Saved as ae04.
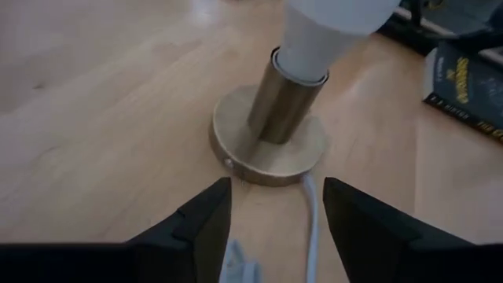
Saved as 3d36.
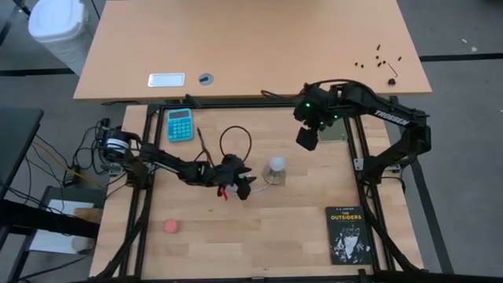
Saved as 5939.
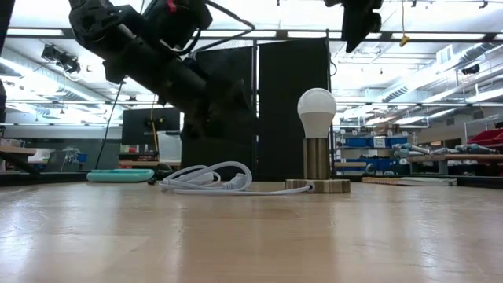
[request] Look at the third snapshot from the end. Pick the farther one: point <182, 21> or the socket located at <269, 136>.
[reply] point <182, 21>
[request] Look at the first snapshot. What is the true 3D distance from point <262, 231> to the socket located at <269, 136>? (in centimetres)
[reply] ~7 centimetres
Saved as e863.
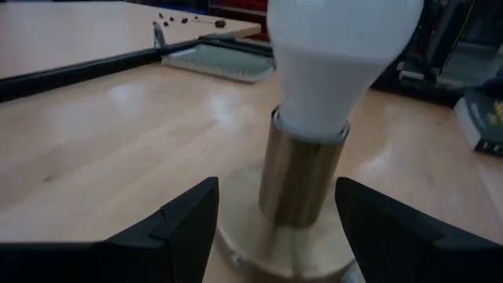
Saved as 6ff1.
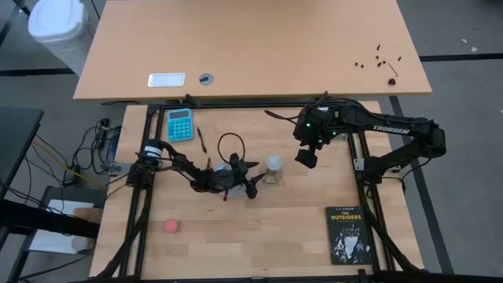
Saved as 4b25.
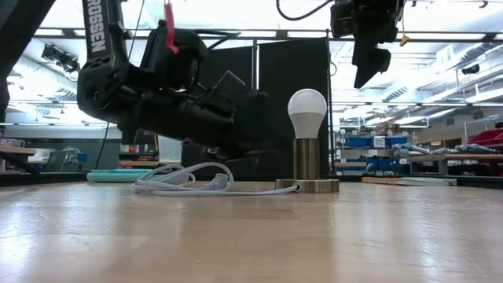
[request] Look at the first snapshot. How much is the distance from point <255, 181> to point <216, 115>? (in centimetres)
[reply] ~6 centimetres
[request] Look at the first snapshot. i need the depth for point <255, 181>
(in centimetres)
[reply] ~19 centimetres
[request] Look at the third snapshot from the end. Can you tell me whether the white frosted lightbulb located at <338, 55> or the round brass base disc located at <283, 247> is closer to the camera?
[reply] the white frosted lightbulb
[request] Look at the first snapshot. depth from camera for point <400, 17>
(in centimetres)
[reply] ~43 centimetres
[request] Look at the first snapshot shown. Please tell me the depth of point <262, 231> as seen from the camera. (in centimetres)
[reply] ~17 centimetres
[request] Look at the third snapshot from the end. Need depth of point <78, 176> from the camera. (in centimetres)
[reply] ~19 centimetres
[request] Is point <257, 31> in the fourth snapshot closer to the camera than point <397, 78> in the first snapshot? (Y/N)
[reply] N
